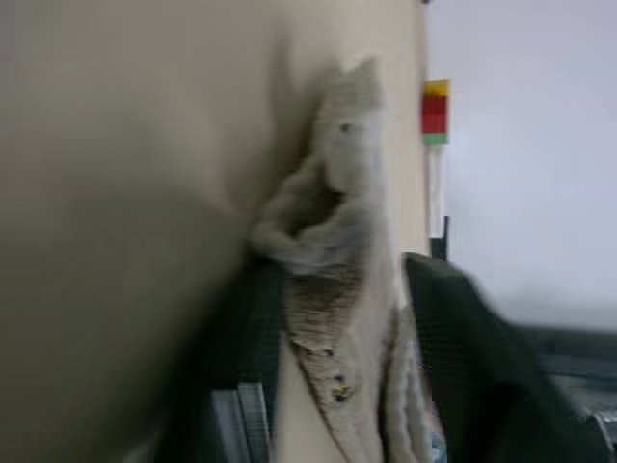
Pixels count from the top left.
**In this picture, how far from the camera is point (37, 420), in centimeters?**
5

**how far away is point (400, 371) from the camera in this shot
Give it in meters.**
0.20

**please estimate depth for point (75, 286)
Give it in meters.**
0.05

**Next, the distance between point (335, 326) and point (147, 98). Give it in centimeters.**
7

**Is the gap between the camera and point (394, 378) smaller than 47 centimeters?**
yep

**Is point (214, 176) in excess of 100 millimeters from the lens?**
nope

